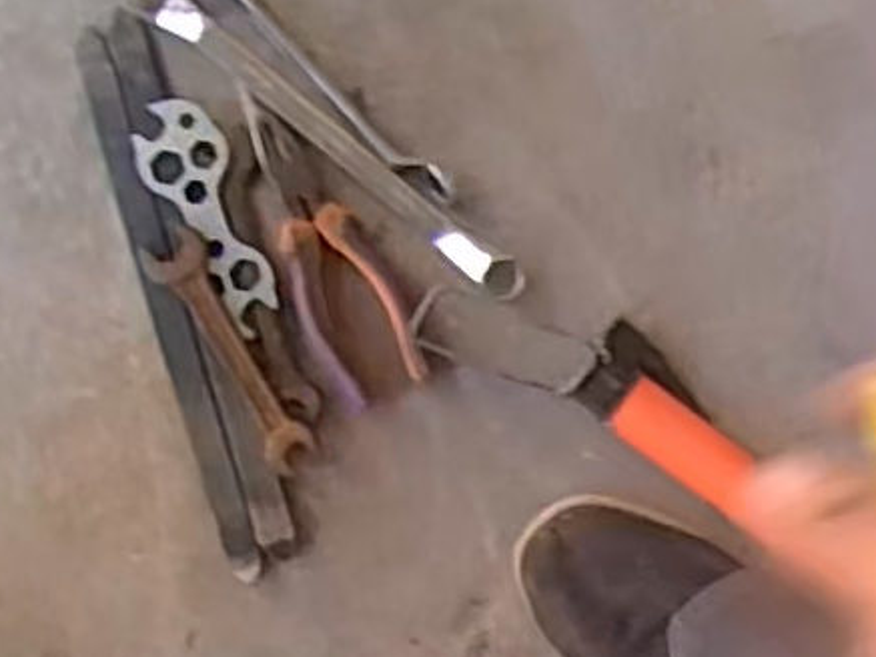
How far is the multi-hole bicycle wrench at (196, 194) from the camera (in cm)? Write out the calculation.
Opposite edges: (146, 104), (280, 307)
True size across the view ≈ 12.4 cm
Apparent size = √((280 − 146)² + (307 − 104)²) = 243 px
Focal length ≈ 1350 px
Depth = focal length × true size / apparent size = 1350 × 12.4 / 243 = 68.9 cm
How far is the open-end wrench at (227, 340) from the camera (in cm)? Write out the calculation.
Opposite edges: (143, 250), (291, 475)
True size across the view ≈ 13.9 cm
Apparent size = √((291 − 143)² + (475 − 250)²) = 269 px
Depth = focal length × true size / apparent size = 1350 × 13.9 / 269 = 69.8 cm
